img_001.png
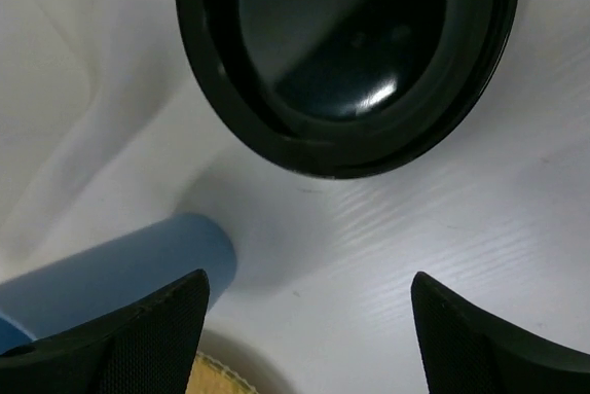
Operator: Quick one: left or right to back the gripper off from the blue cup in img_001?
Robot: Right
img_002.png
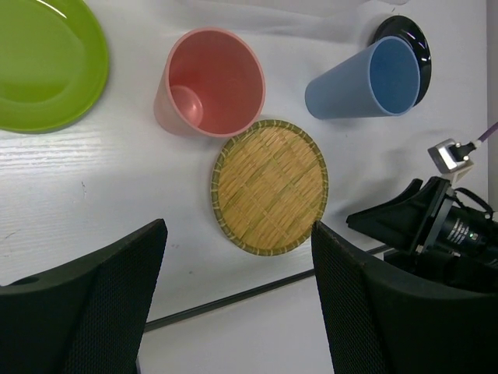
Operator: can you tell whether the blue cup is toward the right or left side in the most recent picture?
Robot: Right
